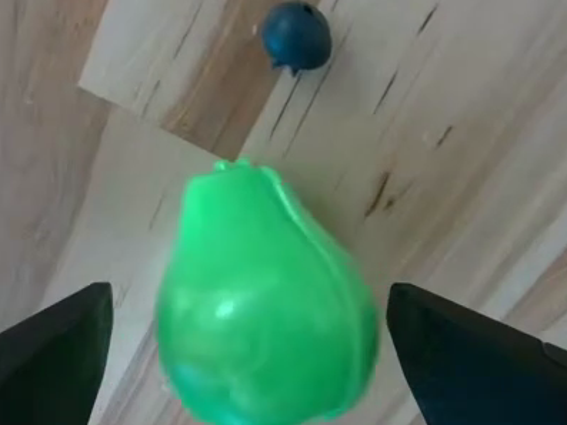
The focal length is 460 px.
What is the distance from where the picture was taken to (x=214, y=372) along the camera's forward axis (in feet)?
0.300

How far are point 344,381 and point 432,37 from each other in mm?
80

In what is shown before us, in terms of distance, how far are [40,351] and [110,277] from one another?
6.6 cm

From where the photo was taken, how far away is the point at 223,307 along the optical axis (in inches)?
3.62

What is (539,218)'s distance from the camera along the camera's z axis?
13.1 cm

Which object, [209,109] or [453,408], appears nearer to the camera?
[453,408]

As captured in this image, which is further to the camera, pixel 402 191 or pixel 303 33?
pixel 402 191

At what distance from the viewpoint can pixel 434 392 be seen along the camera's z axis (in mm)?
93

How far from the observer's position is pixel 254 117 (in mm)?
116

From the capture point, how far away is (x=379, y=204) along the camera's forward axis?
126mm

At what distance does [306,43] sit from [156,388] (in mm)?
112

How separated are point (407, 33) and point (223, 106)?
46 mm

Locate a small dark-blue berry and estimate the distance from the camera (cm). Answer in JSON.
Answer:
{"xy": [297, 34], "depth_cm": 10.0}

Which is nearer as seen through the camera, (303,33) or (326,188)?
(303,33)

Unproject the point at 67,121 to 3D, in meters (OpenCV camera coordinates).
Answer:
(-0.055, -0.023, 0.113)

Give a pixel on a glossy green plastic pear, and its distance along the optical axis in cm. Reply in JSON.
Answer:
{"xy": [259, 308], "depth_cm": 9.2}

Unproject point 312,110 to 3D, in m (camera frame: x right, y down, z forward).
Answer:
(0.007, -0.025, 0.117)

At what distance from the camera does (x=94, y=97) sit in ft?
0.366

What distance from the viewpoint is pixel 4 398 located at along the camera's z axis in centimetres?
5.5
